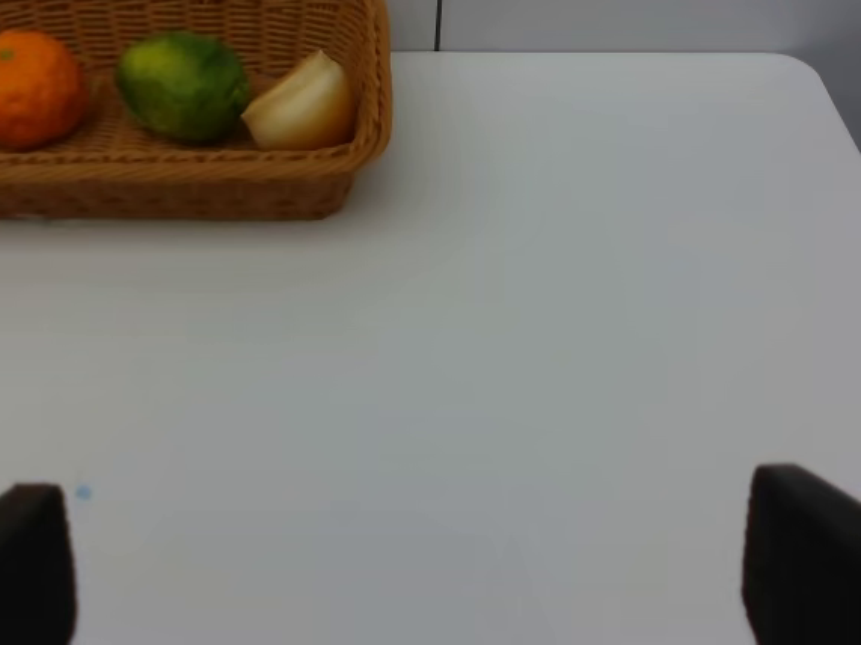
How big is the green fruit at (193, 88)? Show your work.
Physical span ≈ 7.7 cm
Opposite edges: (120, 64), (246, 106)
Span in pixels = √((246 − 120)² + (106 − 64)²) = 133 px
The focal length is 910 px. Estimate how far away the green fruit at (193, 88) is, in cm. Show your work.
Distance = focal length × physical span / span in pixels = 910 × 7.7 / 133 = 52.7 cm
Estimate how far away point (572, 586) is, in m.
0.385
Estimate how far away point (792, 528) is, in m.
0.106
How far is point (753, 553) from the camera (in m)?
0.117
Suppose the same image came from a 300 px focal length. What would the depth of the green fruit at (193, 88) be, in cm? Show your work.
Distance = focal length × physical span / span in pixels = 300 × 7.7 / 133 = 17.4 cm
